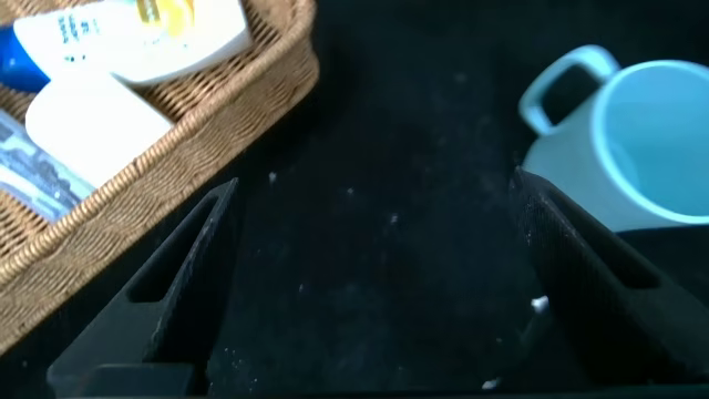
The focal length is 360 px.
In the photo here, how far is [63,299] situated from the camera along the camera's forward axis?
0.24 m

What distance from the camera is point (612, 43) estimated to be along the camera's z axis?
0.28 m

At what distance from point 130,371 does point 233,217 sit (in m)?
0.05

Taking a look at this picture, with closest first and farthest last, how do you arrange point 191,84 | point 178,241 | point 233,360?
point 178,241, point 233,360, point 191,84

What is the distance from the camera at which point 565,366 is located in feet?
0.75

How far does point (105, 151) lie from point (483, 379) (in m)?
0.28

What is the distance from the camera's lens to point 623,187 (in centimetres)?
16.0

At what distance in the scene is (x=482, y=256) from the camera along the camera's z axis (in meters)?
0.24

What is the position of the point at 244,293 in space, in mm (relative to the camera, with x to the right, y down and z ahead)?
(-69, 64, 239)

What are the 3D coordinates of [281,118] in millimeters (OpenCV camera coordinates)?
(-49, -59, 265)

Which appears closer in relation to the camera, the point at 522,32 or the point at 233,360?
the point at 233,360

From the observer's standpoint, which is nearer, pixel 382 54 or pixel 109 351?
pixel 109 351

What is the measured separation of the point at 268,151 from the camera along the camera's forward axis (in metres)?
0.26

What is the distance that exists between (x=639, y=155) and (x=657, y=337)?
201 millimetres

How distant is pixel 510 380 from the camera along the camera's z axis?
227 millimetres

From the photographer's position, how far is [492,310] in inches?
9.31

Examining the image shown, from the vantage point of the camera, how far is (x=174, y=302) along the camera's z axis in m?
0.07

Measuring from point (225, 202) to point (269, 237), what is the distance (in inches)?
5.77

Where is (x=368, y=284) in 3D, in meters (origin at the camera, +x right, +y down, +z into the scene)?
(0.014, 0.058, 0.240)

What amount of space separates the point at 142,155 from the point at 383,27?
201 mm

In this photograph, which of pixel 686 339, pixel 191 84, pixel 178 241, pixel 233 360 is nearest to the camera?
pixel 686 339

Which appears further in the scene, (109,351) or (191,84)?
(191,84)

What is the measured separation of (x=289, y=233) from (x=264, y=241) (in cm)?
1.8
